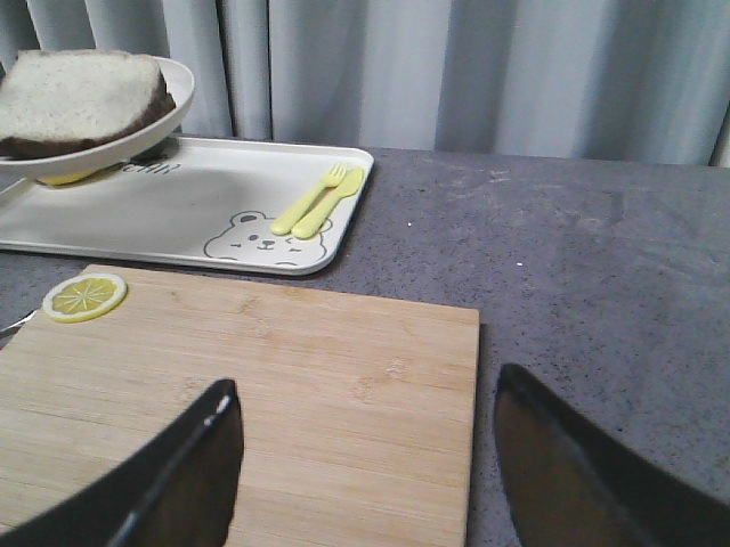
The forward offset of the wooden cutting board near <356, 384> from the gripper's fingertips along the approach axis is 0.208 metres.
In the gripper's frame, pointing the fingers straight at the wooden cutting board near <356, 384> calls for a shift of 0.008 metres left and 0.128 metres down.
